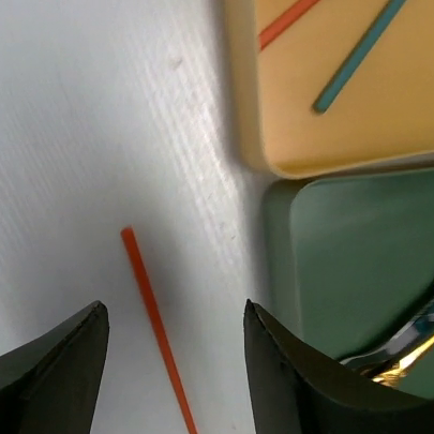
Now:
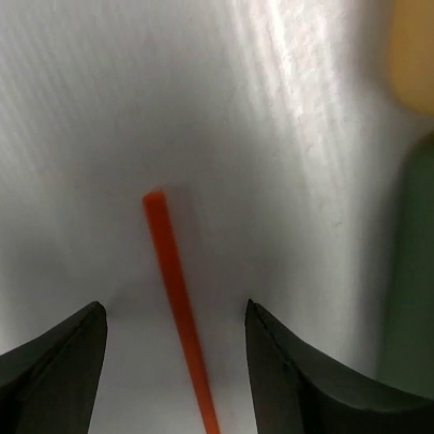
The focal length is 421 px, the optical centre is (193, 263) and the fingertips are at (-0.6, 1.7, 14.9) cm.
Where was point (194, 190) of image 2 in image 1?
[149, 225]
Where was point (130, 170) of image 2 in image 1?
[112, 217]
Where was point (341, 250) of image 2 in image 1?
[236, 252]
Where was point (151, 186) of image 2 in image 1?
[125, 224]
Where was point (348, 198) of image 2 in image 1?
[236, 222]
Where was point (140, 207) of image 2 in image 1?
[119, 237]
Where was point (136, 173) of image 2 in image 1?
[115, 216]
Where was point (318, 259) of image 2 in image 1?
[225, 260]
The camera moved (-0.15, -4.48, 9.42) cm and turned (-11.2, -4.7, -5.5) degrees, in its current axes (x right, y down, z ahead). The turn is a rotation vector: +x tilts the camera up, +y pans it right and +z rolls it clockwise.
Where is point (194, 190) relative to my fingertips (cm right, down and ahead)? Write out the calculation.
In image 1: (149, 225)
Lens distortion: small
Without the rotation = (149, 225) rotated by (11.2, 4.7, 5.5) degrees = (191, 137)
Shift in y = 137 − 190 = -53 px
Pixels from centre = 137 − 263 = -126 px
Depth = (focal length × move down − pixels from centre × move ahead) ÷ shift = (421 × (-4.48) − (-126) × 9.42) ÷ (-53) = (-1886.08 − (-1186.92)) ÷ (-53) = -699.16 ÷ (-53) = 13.2 cm
Right of the camera = (x − centre x) × depth ÷ focal length = (194 − 193) × 13.2 ÷ 421 = 0.0 cm
Down from the camera = (y − centre y) × depth ÷ focal length = (190 − 263) × 13.2 ÷ 421 = -2.3 cm
From the fingertips = (right, down, depth) − fingertips = (0.0, -2.3, 13.2) − (-0.6, 1.7, 14.9) = (0.6, -4.0, -1.7) cm
Would closing now pinch that exact spot? no
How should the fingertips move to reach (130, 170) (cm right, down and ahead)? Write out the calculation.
In image 1: (112, 217)
Lens distortion: small
Without the rotation = (112, 217) rotated by (11.2, 4.7, 5.5) degrees = (154, 126)
Shift in y = 126 − 170 = -44 px
Pixels from centre = 126 − 263 = -137 px
Depth = (focal length × move down − pixels from centre × move ahead) ÷ shift = (421 × (-4.48) − (-137) × 9.42) ÷ (-44) = (-1886.08 − (-1290.54)) ÷ (-44) = -595.54 ÷ (-44) = 13.5 cm
Right of the camera = (x − centre x) × depth ÷ focal length = (130 − 193) × 13.5 ÷ 421 = -2.0 cm
Down from the camera = (y − centre y) × depth ÷ focal length = (170 − 263) × 13.5 ÷ 421 = -3.0 cm
From the fingertips = (right, down, depth) − fingertips = (-2.0, -3.0, 13.5) − (-0.6, 1.7, 14.9) = (-1.4, -4.7, -1.4) cm
Would closing now pinch that exact spot? no
